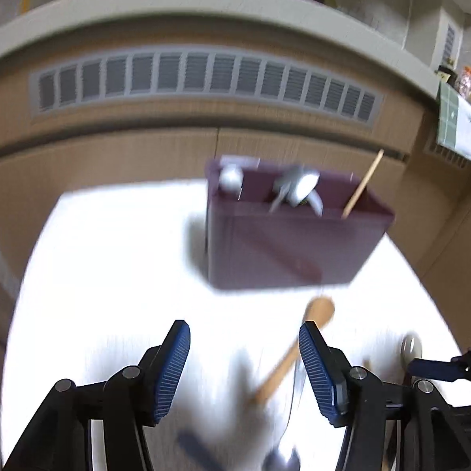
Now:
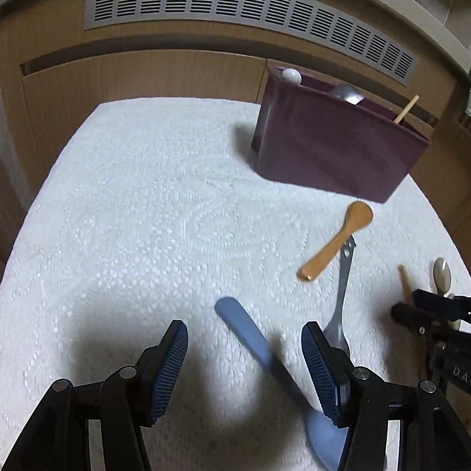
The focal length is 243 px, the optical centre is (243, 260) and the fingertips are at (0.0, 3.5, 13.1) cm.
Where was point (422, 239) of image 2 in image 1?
[390, 317]
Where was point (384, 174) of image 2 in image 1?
[349, 251]
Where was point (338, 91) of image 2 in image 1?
[286, 179]
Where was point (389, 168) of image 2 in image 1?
[354, 243]
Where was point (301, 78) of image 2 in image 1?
[242, 177]
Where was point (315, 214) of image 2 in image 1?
[272, 321]
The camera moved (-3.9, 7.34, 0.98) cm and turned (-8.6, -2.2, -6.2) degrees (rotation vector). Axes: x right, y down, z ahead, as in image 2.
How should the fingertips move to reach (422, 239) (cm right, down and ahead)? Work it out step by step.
Match in image 1: (390, 317)
Lens distortion: too large to triangulate
Depth by eye ≈ 24.9 cm
Right of the camera ≈ 23.0 cm
Down from the camera ≈ -2.7 cm
From the fingertips = (right, down, depth) - fingertips = (23.0, -2.7, 24.9) - (0.0, 3.5, 13.1) = (23.0, -6.2, 11.8) cm
Between the fingers? no
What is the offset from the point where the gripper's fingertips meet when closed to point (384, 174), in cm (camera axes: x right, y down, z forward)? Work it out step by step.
Match in image 1: (349, 251)
Lens distortion: too large to triangulate
Depth by eye ≈ 22.5 cm
Right of the camera ≈ 15.7 cm
Down from the camera ≈ -9.6 cm
From the fingertips = (right, down, depth) - fingertips = (15.7, -9.6, 22.5) - (0.0, 3.5, 13.1) = (15.7, -13.1, 9.4) cm
Between the fingers? no
